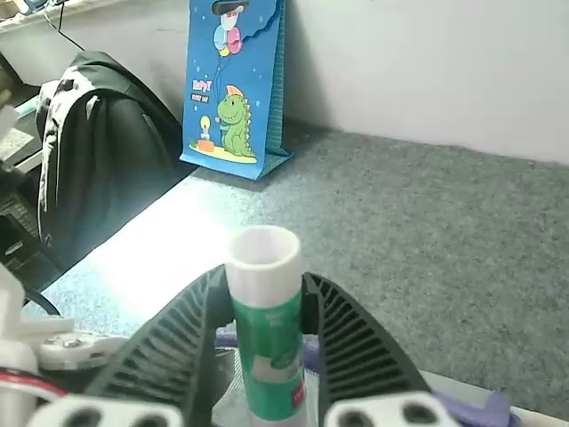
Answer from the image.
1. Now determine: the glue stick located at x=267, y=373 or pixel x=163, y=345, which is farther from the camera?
glue stick located at x=267, y=373
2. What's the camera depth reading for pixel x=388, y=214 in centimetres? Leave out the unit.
45.0
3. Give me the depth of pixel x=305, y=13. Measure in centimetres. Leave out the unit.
52.7
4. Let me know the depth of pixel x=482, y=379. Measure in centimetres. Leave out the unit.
29.4
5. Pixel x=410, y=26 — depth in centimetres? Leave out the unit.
44.2
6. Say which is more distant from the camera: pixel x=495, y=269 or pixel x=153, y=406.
pixel x=495, y=269
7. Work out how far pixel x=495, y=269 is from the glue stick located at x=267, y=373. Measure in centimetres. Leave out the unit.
29.5
